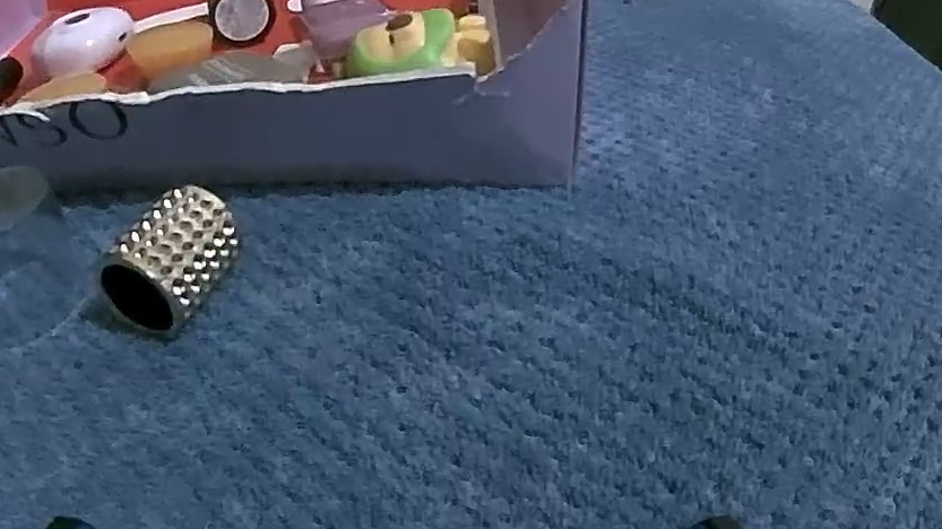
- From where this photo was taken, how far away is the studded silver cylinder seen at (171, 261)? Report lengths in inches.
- 5.9 inches.
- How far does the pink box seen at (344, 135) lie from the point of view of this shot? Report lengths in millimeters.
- 183 millimeters.
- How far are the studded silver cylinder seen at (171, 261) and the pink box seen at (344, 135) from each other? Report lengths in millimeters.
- 61 millimeters.
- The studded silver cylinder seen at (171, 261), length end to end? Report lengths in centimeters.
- 3.8 centimeters.
